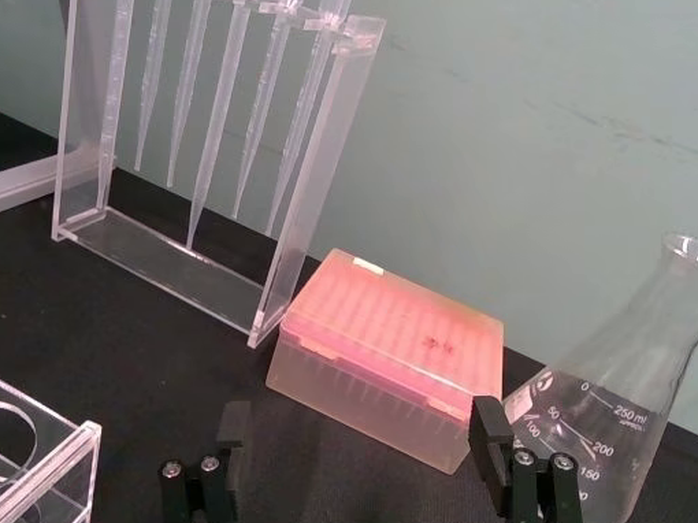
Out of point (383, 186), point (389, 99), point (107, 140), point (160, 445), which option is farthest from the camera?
point (383, 186)

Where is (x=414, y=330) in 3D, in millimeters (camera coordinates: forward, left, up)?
(293, -35, -37)

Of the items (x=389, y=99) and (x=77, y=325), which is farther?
(x=389, y=99)

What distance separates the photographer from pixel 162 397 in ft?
0.869

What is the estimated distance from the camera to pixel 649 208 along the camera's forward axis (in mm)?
635

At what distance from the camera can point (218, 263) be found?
0.361m

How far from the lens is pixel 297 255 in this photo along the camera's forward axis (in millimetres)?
318

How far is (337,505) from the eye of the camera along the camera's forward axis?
0.249m

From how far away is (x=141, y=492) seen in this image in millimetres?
222

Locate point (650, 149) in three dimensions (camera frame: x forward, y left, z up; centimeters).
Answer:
(60.7, -33.3, 12.4)

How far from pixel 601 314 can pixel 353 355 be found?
550mm

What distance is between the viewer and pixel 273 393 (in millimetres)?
292

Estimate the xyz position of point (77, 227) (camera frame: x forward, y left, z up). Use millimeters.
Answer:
(343, 178, 22)

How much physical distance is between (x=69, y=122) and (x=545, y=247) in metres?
0.568

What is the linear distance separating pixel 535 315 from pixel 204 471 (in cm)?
66.6

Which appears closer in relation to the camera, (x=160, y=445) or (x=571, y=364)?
(x=160, y=445)

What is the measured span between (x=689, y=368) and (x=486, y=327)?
1.736 ft

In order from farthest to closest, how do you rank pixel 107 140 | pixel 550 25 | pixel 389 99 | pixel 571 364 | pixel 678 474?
pixel 389 99, pixel 550 25, pixel 678 474, pixel 107 140, pixel 571 364

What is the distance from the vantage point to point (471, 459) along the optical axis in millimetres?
300

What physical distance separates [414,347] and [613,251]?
48.7 cm

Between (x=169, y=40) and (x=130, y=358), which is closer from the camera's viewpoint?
(x=130, y=358)

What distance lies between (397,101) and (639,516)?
493mm

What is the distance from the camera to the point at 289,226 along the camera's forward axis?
0.945ft
